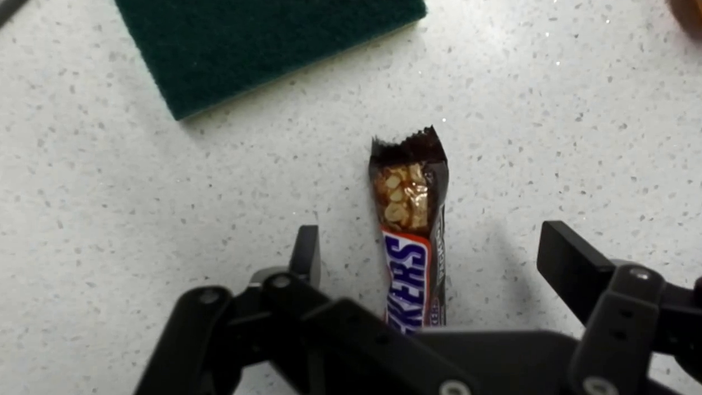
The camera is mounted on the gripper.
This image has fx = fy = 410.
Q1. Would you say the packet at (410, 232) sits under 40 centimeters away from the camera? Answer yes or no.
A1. Yes

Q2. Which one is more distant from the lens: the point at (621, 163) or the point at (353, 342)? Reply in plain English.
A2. It's the point at (621, 163).

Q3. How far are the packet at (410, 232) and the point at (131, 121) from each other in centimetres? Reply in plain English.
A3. About 13.4 centimeters, straight-line.

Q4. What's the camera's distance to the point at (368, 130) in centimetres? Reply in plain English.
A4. The depth is 18.6 centimeters.

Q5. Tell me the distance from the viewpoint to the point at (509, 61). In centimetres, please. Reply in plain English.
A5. Somewhere near 18.0 centimeters.

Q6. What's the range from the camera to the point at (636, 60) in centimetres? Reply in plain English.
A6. The camera is 18.0 centimeters from the point at (636, 60).

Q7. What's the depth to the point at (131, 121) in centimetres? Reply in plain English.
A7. The camera is 18.5 centimeters from the point at (131, 121).

